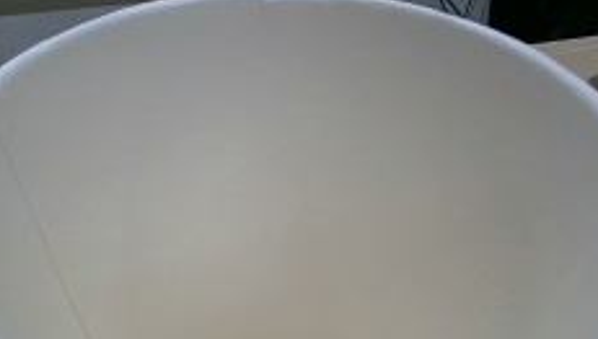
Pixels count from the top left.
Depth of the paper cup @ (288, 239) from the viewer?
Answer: 16.0 cm
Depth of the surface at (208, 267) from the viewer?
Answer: 15.9 cm
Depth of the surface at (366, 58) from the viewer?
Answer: 12.3 cm
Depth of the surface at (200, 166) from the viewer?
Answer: 13.8 cm
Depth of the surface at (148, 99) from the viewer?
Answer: 11.7 cm
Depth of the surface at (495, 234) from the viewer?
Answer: 10.4 cm
